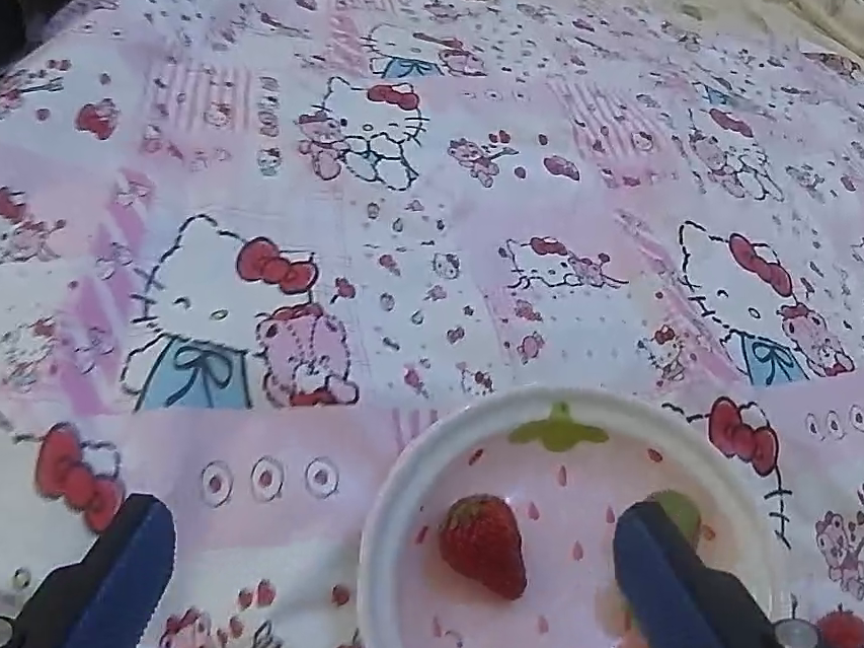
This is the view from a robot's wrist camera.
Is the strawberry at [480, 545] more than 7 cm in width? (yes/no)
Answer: no
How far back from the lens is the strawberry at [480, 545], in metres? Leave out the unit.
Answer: 0.232
